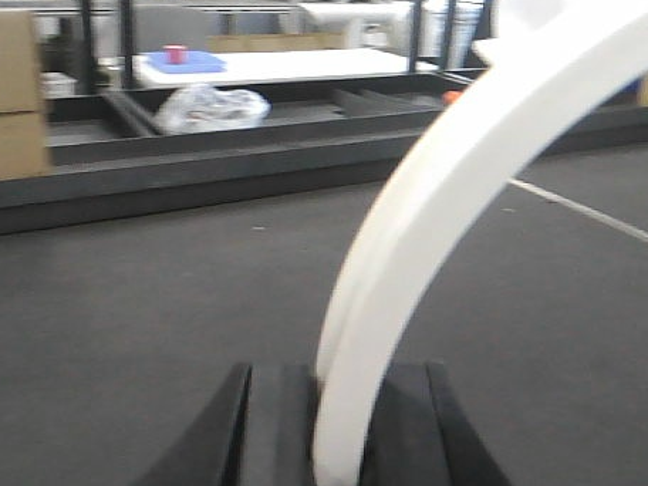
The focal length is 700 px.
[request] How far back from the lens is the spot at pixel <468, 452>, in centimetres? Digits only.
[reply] 9
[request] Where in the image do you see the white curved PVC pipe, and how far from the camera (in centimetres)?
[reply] <456, 142>, 9 cm
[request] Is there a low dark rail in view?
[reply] Yes
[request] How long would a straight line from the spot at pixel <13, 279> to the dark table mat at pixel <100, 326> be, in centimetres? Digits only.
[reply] 17
